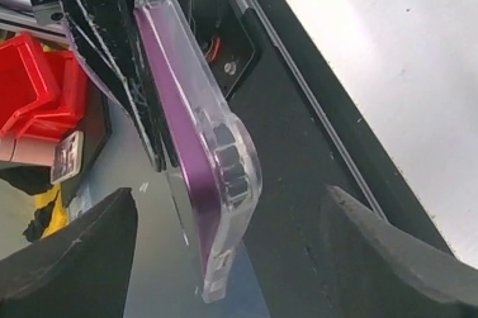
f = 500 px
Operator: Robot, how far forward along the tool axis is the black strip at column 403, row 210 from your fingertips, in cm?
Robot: 8.5 centimetres
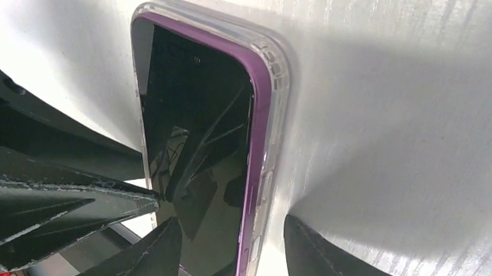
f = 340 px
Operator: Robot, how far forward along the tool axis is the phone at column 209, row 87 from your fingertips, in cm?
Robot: 2.0 centimetres
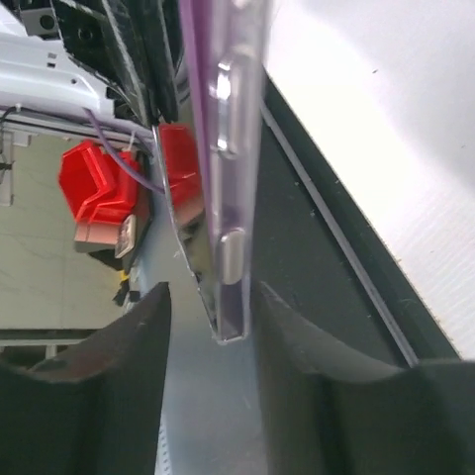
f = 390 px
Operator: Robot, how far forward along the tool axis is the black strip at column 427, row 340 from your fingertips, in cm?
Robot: 1.8 centimetres
